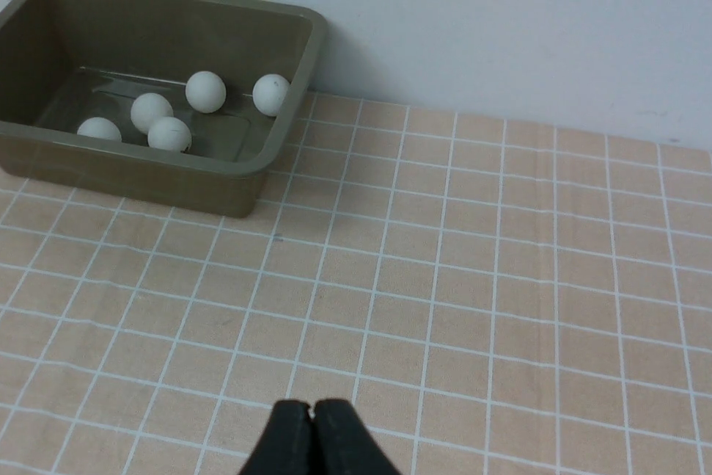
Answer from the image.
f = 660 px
A grasp on the ball located at 205,90 requires a jaw opening of about 0.039 m.
The estimated depth of the ball located at 205,90 from the camera is 0.644 m.
